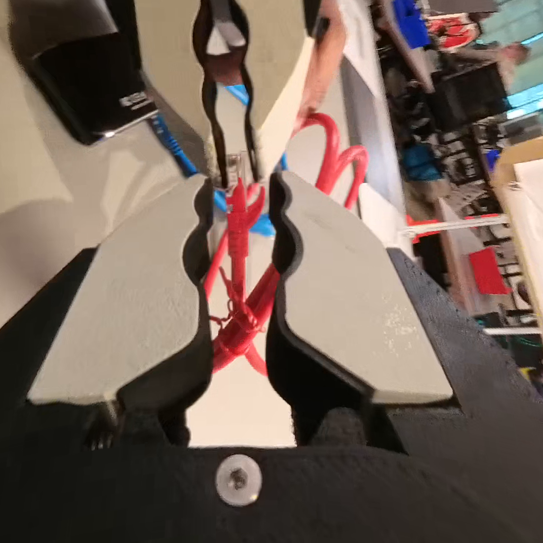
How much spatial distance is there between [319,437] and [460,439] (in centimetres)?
2.0

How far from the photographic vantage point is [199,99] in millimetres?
136

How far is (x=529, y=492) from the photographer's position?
60 mm

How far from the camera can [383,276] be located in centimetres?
8.9

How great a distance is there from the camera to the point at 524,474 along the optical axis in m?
0.06

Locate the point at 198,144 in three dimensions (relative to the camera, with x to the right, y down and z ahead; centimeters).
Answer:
(-2.8, -4.8, 14.0)

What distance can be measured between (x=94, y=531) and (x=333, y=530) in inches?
1.08

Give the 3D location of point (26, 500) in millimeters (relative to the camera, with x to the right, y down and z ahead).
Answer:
(-30, 27, 52)

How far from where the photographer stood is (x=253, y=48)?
0.436 feet

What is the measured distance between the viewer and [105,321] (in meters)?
0.08

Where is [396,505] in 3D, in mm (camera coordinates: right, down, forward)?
(14, 27, 54)

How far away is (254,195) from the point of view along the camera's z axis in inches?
11.87

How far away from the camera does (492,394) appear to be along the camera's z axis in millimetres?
70

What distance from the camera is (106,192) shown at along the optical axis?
21.4cm
